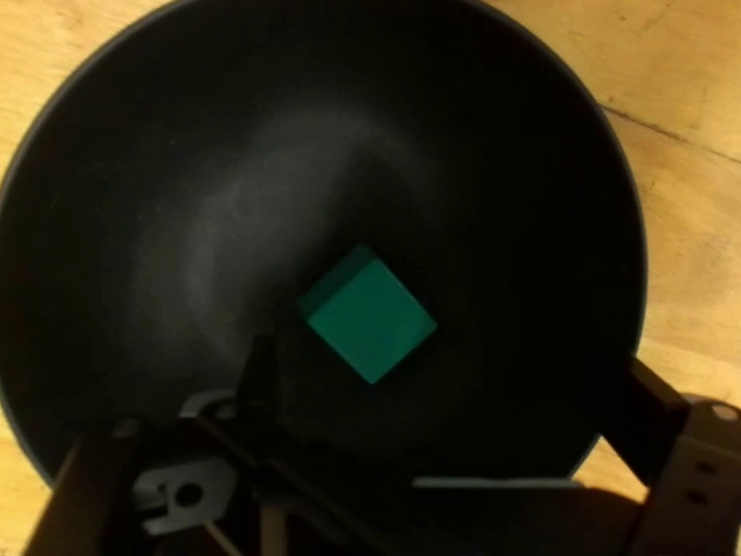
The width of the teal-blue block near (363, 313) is 38 millimetres.
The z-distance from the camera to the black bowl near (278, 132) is 188 millimetres.
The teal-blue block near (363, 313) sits 182 millimetres from the camera.
